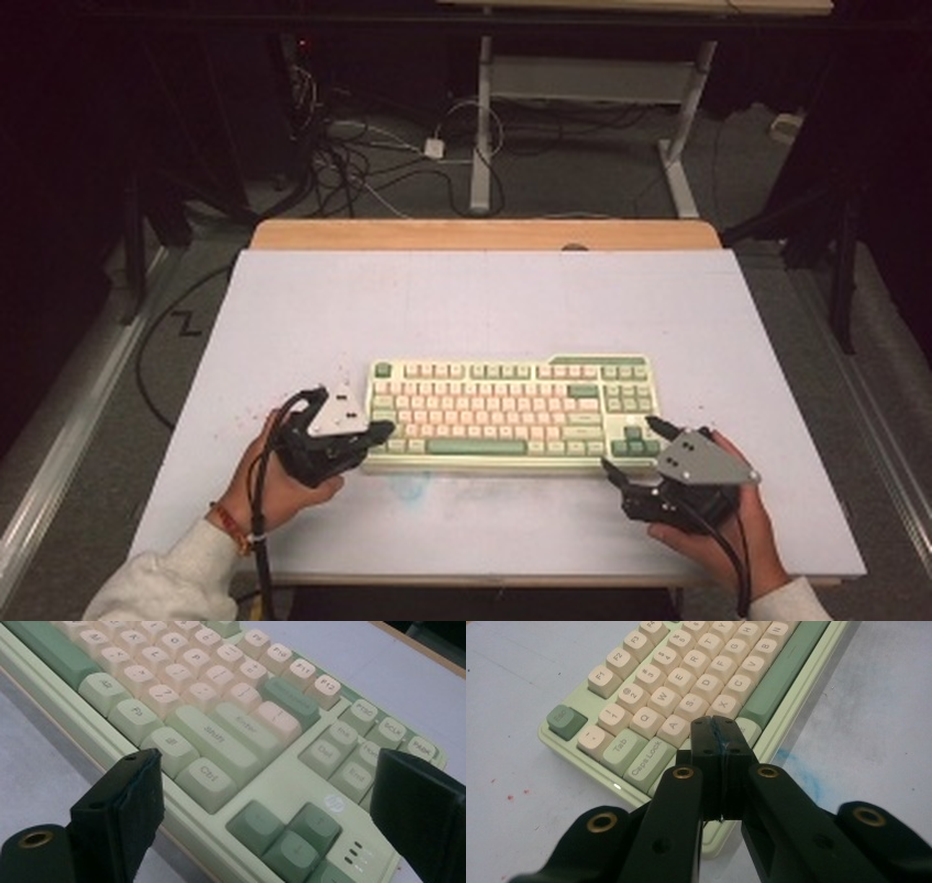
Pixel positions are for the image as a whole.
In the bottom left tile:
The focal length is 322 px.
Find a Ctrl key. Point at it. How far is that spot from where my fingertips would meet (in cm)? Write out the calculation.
Where the fingertips would meet: at (267, 785), depth ~ 11.2 cm
Ctrl key: at (206, 777), depth ~ 13.8 cm
Ahead = object depth - fingertip depth = 13.8 - 11.2 = 2.6 cm
Right of the fingertips ~ -2.4 cm
Down from the fingertips ~ -0.1 cm
Straight-line distance = sqrt(ahead**2 + right**2 + down**2) = sqrt(2.6**2 + (-2.4)**2 + (-0.1)**2) = 3.5 cm
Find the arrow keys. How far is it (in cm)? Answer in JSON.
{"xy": [294, 849], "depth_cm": 12.6}
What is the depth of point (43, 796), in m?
0.142
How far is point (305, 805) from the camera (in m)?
0.149
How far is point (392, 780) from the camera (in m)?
0.090
